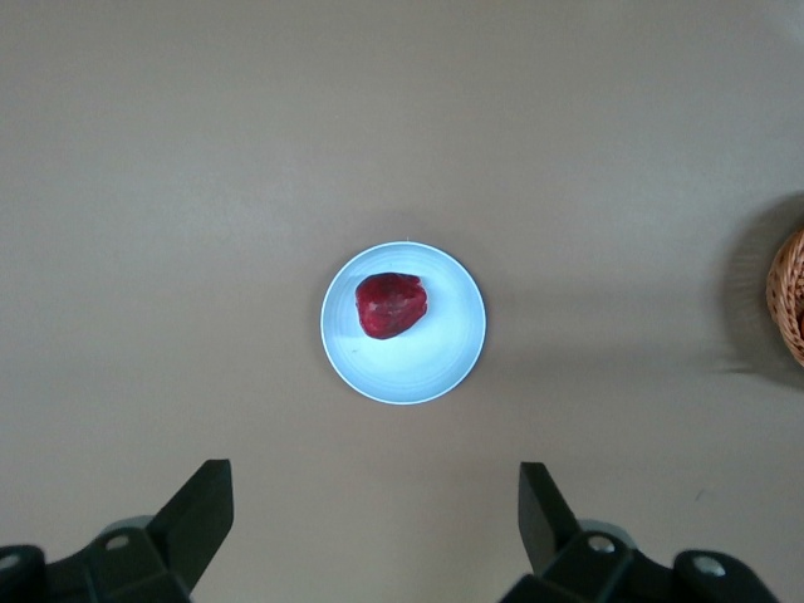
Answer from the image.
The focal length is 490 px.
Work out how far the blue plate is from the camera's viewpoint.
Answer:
About 61.6 centimetres
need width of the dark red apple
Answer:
About 7.7 centimetres
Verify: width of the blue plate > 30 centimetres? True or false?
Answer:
False
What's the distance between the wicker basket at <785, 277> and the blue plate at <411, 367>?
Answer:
About 44.4 centimetres
